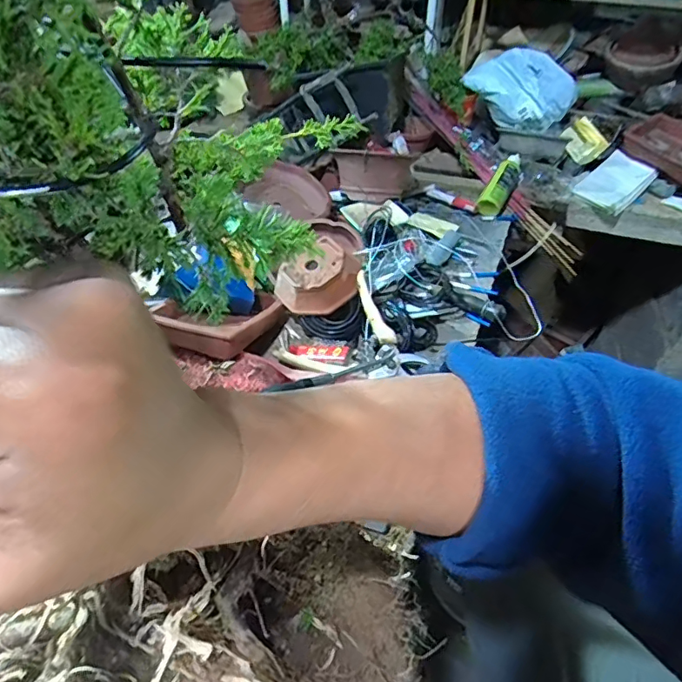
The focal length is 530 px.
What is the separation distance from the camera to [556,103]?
35.65 inches

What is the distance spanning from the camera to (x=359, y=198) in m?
0.79

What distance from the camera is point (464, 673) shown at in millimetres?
822

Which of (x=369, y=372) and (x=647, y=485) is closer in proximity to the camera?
(x=647, y=485)

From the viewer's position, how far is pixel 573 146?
2.898 feet

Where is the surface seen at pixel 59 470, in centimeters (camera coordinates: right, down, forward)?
(-6.2, 2.9, 11.6)

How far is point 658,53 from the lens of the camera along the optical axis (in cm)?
91.8

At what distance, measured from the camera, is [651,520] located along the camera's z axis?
0.23m

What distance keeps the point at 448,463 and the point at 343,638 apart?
0.398ft

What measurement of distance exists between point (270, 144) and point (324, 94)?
0.54m

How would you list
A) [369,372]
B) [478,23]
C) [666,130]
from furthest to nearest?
[478,23] → [666,130] → [369,372]

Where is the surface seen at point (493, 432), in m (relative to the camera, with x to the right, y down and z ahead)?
(0.067, 0.040, 0.230)

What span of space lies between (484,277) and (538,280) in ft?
2.65

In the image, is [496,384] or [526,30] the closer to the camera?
[496,384]

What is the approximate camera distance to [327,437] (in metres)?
0.20

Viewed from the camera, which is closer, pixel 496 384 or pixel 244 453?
pixel 244 453

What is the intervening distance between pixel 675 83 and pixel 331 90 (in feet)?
2.08

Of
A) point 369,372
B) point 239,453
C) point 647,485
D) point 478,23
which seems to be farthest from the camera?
point 478,23

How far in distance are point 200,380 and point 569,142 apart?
72.0 centimetres

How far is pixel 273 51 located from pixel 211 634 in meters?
0.91

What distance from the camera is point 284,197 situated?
824 millimetres

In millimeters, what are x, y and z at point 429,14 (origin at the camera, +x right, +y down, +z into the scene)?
(190, -703, 1130)

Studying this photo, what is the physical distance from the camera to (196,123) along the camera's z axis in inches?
42.68
